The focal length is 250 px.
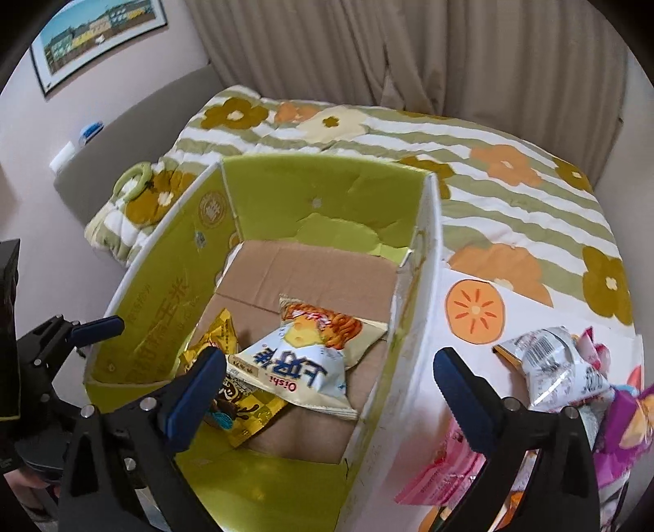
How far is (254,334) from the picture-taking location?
272 millimetres

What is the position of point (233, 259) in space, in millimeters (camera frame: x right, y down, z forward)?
(-130, -28, 329)

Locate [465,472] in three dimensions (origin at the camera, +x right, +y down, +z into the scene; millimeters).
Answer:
(105, 147, 126)

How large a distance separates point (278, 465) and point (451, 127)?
1.096 m

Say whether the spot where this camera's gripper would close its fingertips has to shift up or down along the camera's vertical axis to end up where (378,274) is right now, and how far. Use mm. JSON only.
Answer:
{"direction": "up", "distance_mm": 42}

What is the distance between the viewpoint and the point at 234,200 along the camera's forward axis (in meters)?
0.299

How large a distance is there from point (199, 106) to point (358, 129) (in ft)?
2.765

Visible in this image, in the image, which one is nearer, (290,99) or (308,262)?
(308,262)

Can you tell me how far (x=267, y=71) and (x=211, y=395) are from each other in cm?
150.6

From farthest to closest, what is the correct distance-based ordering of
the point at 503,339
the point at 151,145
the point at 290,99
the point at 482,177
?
1. the point at 290,99
2. the point at 151,145
3. the point at 482,177
4. the point at 503,339

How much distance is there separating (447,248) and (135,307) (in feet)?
1.831

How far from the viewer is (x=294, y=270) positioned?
309mm

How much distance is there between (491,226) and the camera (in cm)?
52.1

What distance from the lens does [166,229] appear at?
0.221 meters

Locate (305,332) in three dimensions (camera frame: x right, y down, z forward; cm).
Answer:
(-1.8, 4.1, 19.2)

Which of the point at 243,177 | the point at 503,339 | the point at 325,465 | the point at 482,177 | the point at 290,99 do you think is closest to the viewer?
the point at 325,465

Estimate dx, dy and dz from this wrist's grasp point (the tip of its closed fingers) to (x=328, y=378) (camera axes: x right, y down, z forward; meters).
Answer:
(0.000, 0.036, 0.046)

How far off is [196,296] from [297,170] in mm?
193

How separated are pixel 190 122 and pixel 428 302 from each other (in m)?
1.211

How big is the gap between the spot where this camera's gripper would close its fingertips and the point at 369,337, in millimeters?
112

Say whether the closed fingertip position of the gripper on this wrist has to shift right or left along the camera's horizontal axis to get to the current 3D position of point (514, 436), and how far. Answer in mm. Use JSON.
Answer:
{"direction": "right", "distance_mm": 54}

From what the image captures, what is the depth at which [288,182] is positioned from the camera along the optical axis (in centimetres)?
26.7

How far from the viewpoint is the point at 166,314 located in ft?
0.781

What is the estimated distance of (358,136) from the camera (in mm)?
815

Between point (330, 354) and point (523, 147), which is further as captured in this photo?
point (523, 147)

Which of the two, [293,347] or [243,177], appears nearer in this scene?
[293,347]

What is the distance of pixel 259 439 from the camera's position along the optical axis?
207 millimetres
